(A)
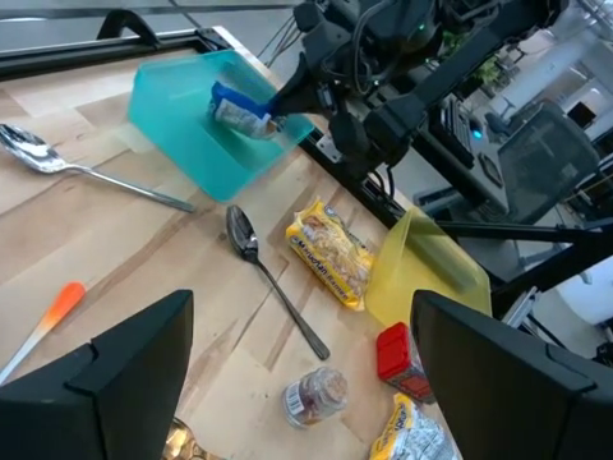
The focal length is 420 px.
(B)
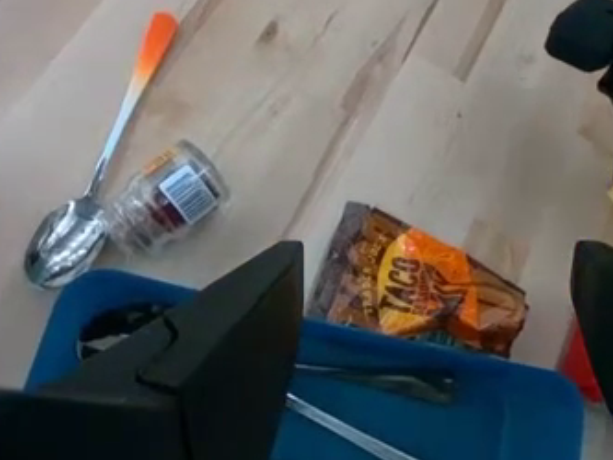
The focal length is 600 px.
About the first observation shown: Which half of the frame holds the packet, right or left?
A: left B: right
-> B
